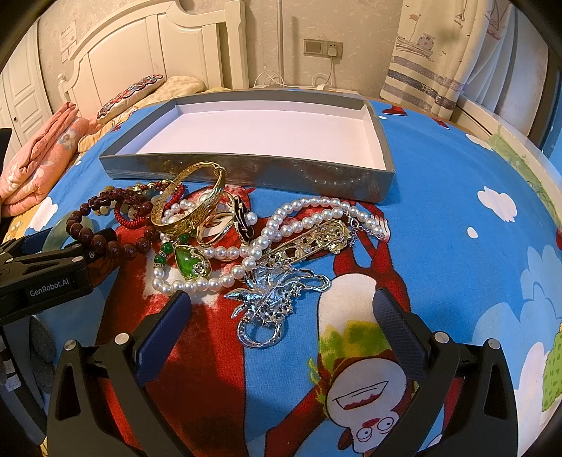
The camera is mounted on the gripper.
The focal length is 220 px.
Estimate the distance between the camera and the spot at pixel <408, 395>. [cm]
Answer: 7.5 cm
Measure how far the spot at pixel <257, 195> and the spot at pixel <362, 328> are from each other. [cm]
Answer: 11.6 cm
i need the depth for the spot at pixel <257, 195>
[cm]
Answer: 16.2 cm
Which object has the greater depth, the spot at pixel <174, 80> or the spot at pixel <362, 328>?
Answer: the spot at pixel <174, 80>
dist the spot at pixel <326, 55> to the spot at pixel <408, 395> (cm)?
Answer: 110.6 cm
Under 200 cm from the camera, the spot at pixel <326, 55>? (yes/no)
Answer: yes
